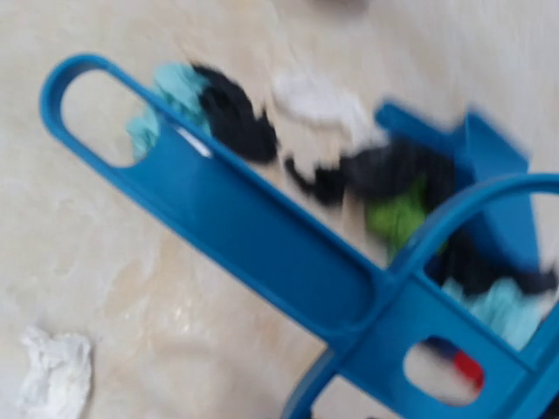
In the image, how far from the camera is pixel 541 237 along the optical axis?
34.2 cm

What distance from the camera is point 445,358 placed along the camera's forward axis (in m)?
0.25

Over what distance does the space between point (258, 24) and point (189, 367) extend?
218 mm

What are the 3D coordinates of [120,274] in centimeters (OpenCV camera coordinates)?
(-7.0, 3.0, 19.6)

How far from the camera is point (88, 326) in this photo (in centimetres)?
18.2

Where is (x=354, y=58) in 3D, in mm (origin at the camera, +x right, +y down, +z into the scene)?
(57, -110, 312)

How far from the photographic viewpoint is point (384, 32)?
34.0 cm

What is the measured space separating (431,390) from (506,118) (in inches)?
10.27

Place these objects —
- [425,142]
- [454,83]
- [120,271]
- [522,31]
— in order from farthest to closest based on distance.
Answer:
[522,31]
[454,83]
[425,142]
[120,271]

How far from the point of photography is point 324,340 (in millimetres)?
80

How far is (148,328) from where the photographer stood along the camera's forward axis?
193mm

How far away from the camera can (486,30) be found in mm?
422

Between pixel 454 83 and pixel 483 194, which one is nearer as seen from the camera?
pixel 483 194

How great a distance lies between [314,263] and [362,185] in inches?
6.38

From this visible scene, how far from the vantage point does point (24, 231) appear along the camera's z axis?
0.602 feet

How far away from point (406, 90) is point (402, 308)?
0.28m

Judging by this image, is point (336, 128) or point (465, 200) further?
point (336, 128)

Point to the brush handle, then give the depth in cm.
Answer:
(263,236), 8.1 cm
